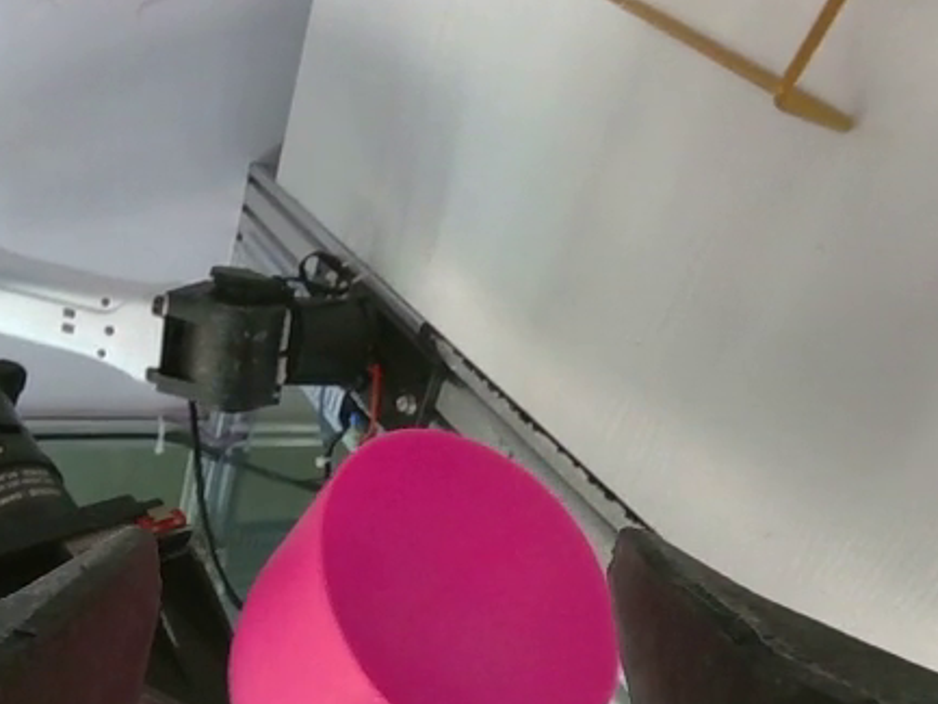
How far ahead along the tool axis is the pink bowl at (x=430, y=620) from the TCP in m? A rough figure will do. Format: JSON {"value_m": 0.01}
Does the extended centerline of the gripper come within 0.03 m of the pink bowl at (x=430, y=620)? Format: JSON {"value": false}
